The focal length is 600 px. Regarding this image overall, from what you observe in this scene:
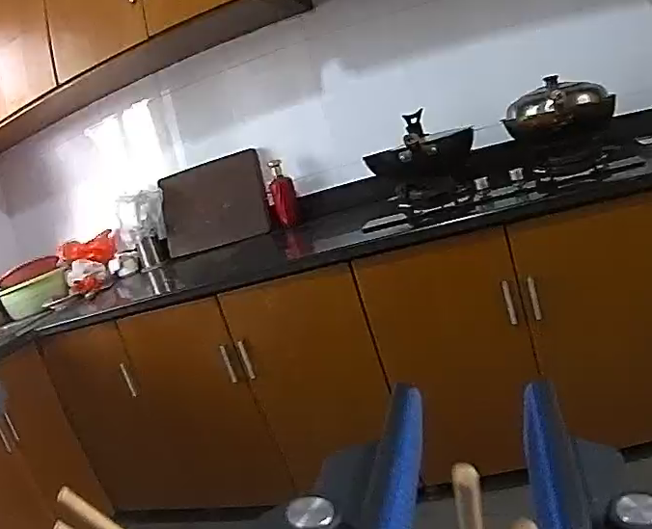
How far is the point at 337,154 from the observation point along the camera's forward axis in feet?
6.36

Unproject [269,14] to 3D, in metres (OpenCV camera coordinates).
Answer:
(-0.211, -0.787, 1.780)

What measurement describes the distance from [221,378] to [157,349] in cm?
20.9

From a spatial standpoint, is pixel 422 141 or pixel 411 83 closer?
pixel 422 141

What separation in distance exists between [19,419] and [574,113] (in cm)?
183.0

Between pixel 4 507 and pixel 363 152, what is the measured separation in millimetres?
1598

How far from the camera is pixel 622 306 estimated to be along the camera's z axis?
1255 mm

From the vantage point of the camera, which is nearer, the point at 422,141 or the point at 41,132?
the point at 422,141

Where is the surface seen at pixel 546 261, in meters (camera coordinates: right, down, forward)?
(0.498, -0.006, 1.282)

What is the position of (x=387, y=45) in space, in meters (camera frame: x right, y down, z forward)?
(0.175, -0.701, 1.808)

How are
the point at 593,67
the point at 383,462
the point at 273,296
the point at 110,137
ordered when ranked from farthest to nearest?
1. the point at 110,137
2. the point at 593,67
3. the point at 273,296
4. the point at 383,462

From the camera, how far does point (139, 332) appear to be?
1.65 meters

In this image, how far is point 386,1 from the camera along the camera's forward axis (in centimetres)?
177.5

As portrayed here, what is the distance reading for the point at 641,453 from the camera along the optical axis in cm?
136.7

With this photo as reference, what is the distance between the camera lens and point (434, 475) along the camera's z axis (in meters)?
1.51

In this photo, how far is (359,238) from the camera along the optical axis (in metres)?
1.44

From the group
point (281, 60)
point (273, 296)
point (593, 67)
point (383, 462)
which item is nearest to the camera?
point (383, 462)

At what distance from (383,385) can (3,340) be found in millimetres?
1259

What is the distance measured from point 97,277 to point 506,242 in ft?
5.04

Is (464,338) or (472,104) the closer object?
(464,338)

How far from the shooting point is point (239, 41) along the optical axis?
1953 mm

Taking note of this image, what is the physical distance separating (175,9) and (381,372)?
1180 mm

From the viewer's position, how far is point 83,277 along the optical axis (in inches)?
83.36
